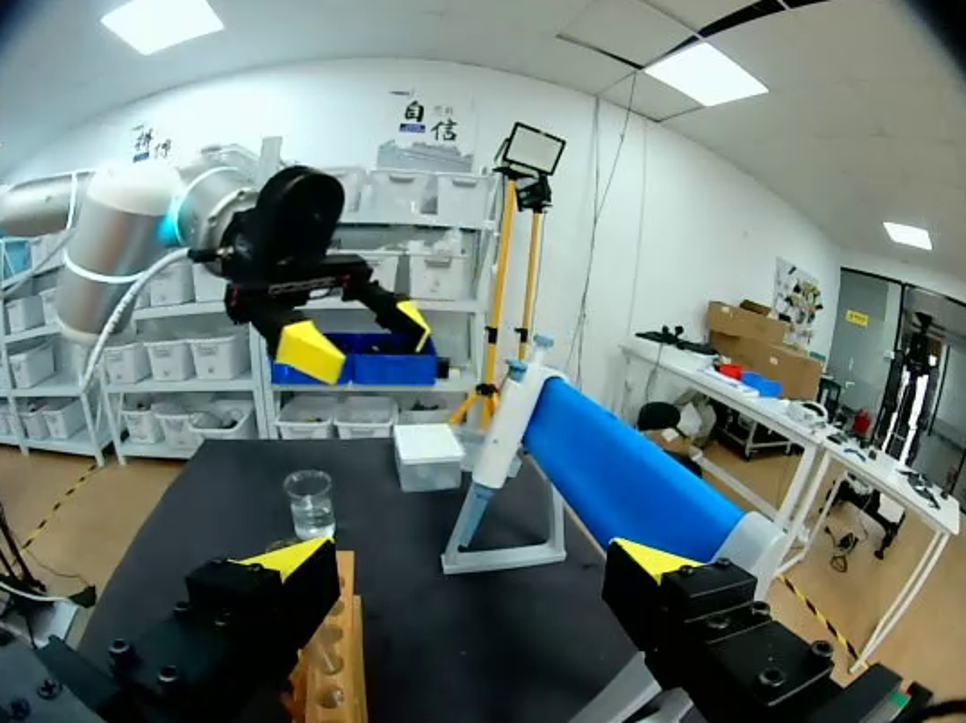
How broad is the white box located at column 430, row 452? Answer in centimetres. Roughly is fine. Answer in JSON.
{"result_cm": 11}
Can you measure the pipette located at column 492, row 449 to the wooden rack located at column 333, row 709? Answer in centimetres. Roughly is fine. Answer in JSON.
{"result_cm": 26}
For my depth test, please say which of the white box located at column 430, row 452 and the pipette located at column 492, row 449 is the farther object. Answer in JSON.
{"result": "white box"}
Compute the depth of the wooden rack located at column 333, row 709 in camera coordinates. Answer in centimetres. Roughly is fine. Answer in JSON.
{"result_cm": 19}
